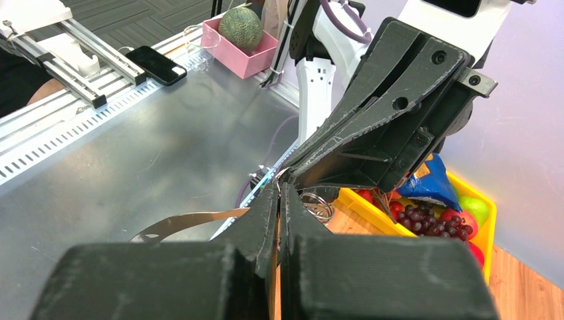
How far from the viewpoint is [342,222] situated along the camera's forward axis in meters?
0.631

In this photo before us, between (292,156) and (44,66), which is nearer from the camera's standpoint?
(292,156)

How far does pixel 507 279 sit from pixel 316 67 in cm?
66.8

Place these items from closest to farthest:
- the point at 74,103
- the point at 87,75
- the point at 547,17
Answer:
the point at 547,17 → the point at 74,103 → the point at 87,75

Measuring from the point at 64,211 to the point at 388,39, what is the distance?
564 millimetres

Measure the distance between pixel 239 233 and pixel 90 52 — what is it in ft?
2.661

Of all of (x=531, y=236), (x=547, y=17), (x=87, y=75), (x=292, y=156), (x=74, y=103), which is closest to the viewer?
(x=292, y=156)

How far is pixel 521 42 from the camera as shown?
50.0cm

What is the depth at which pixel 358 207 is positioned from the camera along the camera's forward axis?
622 mm

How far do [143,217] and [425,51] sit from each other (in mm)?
516

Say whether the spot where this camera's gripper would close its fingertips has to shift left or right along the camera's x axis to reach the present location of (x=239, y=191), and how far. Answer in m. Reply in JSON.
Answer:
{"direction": "left", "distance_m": 0.078}

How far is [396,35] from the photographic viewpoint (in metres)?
0.173

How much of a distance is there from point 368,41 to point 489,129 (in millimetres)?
428

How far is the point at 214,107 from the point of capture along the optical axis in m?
0.710

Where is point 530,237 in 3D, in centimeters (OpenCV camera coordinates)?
(63.1, 19.7, 70.9)

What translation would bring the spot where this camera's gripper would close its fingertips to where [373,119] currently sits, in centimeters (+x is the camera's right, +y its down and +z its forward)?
(6.0, -4.0, 1.4)

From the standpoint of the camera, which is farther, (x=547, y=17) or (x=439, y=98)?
(x=547, y=17)

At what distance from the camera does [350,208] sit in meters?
0.649

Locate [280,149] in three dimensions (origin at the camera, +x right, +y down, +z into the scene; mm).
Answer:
(3, -23, 697)

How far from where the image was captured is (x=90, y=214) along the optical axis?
0.499 metres

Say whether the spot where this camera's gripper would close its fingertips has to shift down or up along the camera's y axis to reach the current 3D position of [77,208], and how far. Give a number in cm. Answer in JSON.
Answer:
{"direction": "down", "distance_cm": 7.0}

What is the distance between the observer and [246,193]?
0.605 metres

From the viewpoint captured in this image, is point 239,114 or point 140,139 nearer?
point 140,139

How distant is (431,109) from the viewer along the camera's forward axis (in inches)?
6.97

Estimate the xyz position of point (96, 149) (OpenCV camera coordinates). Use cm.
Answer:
(-36.5, -1.7, 56.7)

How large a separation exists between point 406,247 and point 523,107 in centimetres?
70.7

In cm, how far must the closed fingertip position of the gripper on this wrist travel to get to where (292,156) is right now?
2.7
